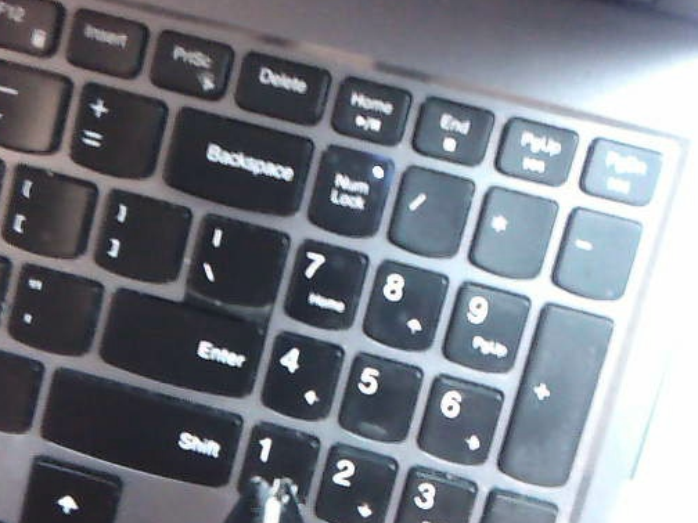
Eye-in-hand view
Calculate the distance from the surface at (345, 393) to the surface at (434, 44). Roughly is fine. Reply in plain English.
The distance separating the surface at (345, 393) and the surface at (434, 44) is roughly 68 millimeters.

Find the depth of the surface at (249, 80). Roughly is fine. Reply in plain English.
The camera sees the surface at (249, 80) at a depth of 117 millimeters.

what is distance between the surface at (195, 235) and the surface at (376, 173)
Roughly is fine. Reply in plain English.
Measured in 3D, the distance from the surface at (195, 235) to the surface at (376, 173) is 37 millimeters.

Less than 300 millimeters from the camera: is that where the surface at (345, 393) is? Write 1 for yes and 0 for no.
1

